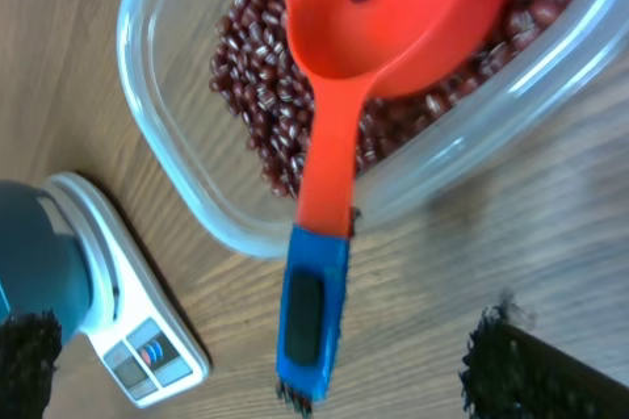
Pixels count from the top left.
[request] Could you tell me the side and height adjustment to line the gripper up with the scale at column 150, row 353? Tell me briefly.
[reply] Correction is 0.099 m left and 0.207 m down.
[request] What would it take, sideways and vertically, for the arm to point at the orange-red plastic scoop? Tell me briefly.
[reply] You'd go 0.036 m right and 0.054 m up.
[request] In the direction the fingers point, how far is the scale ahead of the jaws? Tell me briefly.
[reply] Still 0.189 m.
